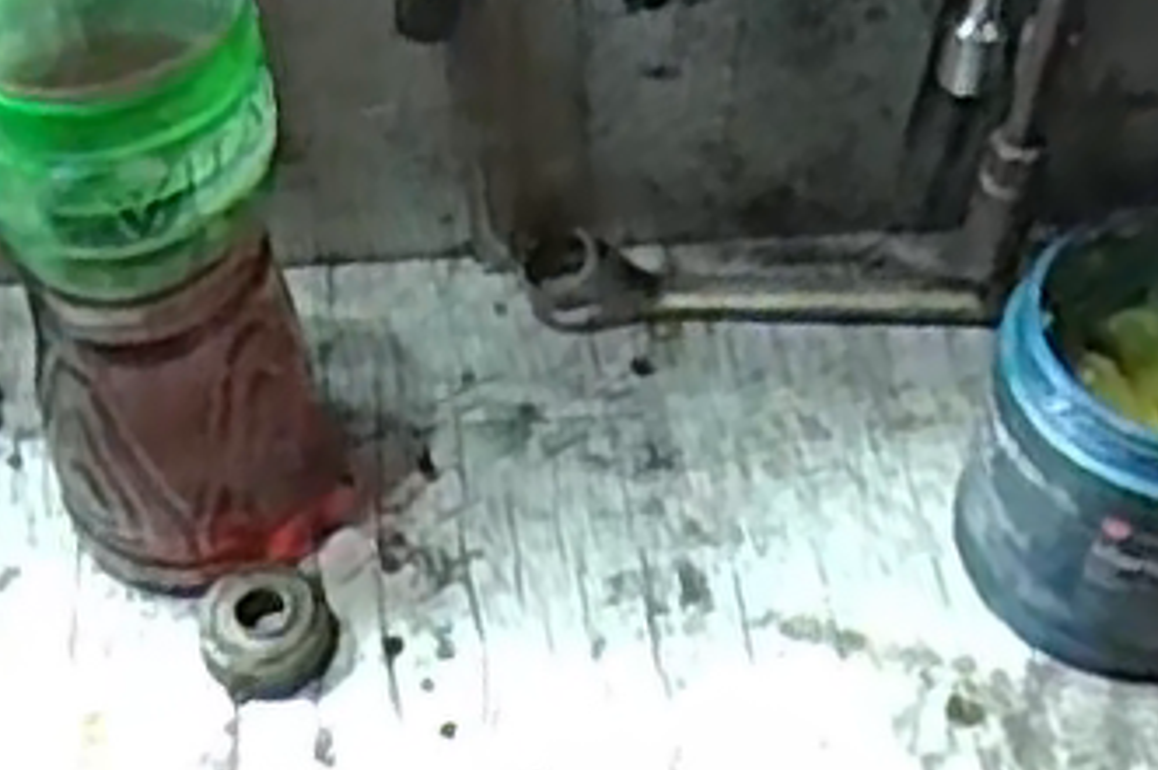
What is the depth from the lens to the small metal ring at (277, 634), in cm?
57.8
